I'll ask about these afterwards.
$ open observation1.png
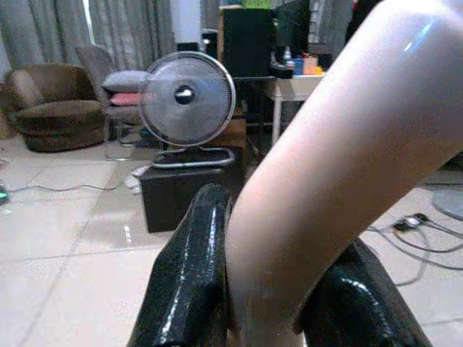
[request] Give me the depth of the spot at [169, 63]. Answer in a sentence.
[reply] From where the picture was taken, the spot at [169, 63] is about 122.9 cm away.
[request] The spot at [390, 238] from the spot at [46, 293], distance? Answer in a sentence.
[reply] The distance of the spot at [390, 238] from the spot at [46, 293] is about 131.6 cm.
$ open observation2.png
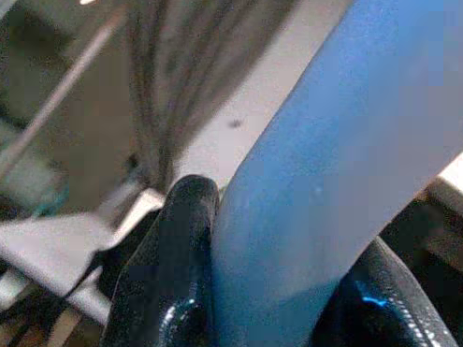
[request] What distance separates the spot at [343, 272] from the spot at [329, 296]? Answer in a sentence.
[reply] The actual distance between the spot at [343, 272] and the spot at [329, 296] is close to 0.5 cm.
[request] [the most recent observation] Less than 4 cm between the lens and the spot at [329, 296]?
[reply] No
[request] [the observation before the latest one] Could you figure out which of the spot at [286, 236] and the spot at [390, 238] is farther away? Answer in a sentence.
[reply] Comparing the spot at [390, 238] and the spot at [286, 236], the more distant object is the spot at [390, 238].
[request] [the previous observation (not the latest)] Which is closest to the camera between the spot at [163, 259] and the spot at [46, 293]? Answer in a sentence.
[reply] Measured from the camera, the closer of the spot at [163, 259] and the spot at [46, 293] is the spot at [163, 259].
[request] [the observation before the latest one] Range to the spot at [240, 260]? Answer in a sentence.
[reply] The camera sees the spot at [240, 260] at a depth of 6.1 cm.
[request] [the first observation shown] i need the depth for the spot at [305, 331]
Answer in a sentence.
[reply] The z-distance from the camera to the spot at [305, 331] is 6.6 cm.
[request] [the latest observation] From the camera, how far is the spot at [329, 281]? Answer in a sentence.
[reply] The range from the camera to the spot at [329, 281] is 6.1 cm.
